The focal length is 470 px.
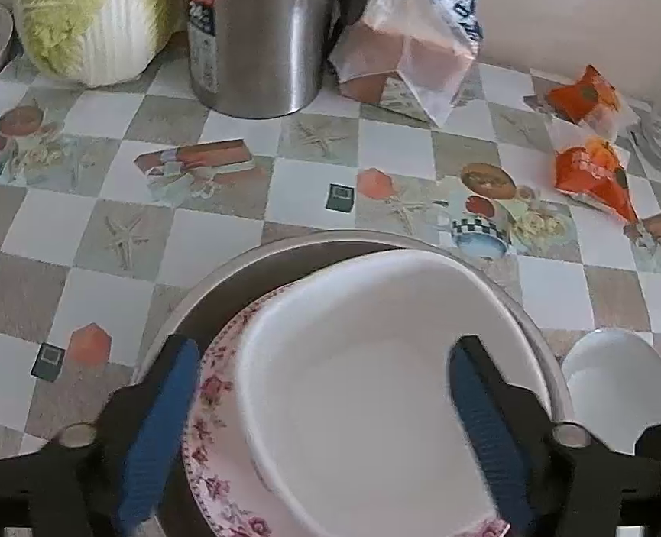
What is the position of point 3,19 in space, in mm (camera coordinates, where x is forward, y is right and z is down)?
(402, -395, -288)

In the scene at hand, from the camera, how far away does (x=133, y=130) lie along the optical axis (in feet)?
1.207

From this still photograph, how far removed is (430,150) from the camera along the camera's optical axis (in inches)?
15.77

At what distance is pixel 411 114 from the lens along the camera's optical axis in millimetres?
411

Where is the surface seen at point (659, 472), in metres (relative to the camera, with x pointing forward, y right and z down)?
(0.066, 0.061, 0.040)

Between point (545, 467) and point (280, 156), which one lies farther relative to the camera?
point (280, 156)

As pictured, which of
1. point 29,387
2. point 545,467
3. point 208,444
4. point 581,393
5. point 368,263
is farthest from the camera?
point 581,393

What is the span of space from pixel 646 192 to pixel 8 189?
622mm

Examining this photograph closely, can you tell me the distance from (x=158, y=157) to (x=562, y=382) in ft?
1.105

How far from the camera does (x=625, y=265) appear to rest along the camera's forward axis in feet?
1.215

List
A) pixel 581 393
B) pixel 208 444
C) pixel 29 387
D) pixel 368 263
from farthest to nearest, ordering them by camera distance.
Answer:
pixel 581 393
pixel 29 387
pixel 208 444
pixel 368 263

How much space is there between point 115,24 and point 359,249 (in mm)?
264

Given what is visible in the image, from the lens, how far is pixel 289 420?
16.5 cm

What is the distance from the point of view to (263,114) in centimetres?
39.0

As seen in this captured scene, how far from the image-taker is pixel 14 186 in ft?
1.060

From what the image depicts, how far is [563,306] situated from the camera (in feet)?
1.121

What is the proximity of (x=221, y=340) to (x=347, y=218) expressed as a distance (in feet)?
0.500

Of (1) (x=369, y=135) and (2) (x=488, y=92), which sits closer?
(1) (x=369, y=135)

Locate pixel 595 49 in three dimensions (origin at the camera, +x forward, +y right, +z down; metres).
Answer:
(0.463, 0.330, -0.260)

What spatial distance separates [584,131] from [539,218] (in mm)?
101

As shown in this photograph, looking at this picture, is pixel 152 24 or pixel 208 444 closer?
pixel 208 444

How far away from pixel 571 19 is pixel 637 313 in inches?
13.30

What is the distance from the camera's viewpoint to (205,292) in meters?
0.249
